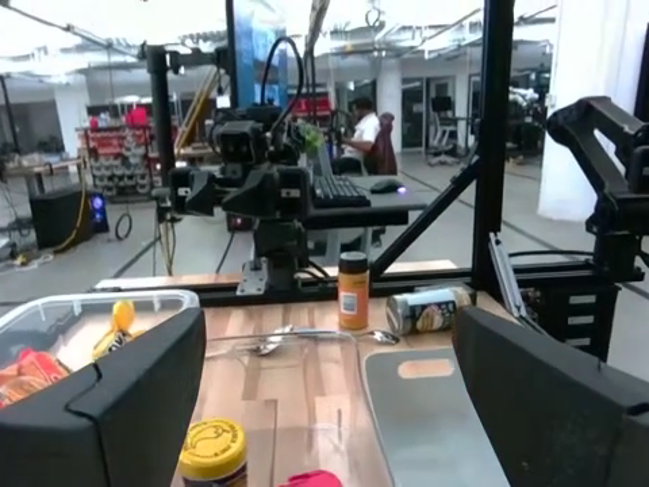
(1) Point <96, 349> to point <61, 322>, how far in meters?
Solution: About 0.110 m
(2) In this picture, how far from the camera is point <256, 133> in meters?
Solution: About 0.552 m
(3) Quick check: how far is point <99, 134> from point <598, 39> in meters?
Solution: About 4.355 m
(4) Which sits in front relative to the camera, point <99, 134> or point <221, 342>?
Solution: Point <221, 342>
